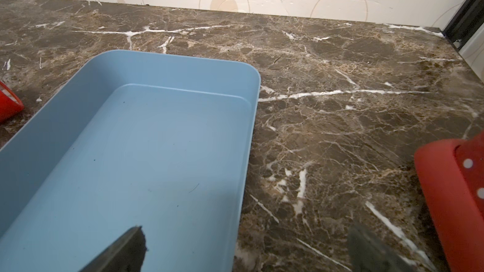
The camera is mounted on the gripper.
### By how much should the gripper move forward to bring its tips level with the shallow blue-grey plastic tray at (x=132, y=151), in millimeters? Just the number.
103

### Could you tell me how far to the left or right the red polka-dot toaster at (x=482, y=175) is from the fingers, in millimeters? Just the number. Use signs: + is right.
+151

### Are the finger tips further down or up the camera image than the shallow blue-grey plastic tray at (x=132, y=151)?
down

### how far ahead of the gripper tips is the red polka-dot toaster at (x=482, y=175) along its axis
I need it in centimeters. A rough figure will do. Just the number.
4

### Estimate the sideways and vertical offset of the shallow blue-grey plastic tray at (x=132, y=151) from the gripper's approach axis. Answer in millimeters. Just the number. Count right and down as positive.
(-111, +28)

